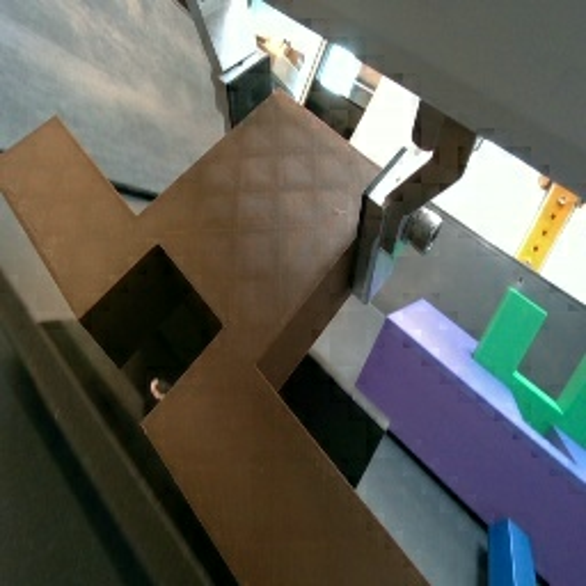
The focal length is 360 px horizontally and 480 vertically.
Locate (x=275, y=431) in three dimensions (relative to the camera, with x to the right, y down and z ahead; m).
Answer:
(-0.003, 0.025, 0.086)

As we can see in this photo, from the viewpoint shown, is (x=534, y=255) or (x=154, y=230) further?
(x=534, y=255)

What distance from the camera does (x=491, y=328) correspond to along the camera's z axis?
30.5cm

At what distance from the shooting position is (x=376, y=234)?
0.340 feet

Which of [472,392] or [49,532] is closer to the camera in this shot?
[49,532]

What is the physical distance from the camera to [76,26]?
300mm

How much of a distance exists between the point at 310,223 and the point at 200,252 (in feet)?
0.113

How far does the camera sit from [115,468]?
75mm

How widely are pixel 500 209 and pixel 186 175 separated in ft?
1.955

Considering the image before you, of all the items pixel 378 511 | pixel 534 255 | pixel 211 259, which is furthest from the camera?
pixel 534 255

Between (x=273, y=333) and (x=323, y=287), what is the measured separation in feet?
0.067

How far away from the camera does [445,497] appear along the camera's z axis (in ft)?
0.745

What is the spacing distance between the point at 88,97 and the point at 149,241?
9.81 inches

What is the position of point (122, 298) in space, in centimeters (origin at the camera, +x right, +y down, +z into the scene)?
(-5.0, 0.1, 10.8)

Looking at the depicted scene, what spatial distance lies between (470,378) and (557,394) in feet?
1.029

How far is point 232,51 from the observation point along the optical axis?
0.127 m

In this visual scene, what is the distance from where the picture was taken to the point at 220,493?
81 mm

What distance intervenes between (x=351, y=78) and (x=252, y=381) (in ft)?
9.090

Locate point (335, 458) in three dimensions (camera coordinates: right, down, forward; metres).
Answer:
(0.018, 0.046, 0.133)

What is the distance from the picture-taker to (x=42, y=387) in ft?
0.268

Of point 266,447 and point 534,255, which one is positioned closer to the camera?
point 266,447

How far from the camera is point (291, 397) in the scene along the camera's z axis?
0.141 m

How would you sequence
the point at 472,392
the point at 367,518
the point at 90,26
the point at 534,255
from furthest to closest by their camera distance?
the point at 534,255 → the point at 90,26 → the point at 472,392 → the point at 367,518
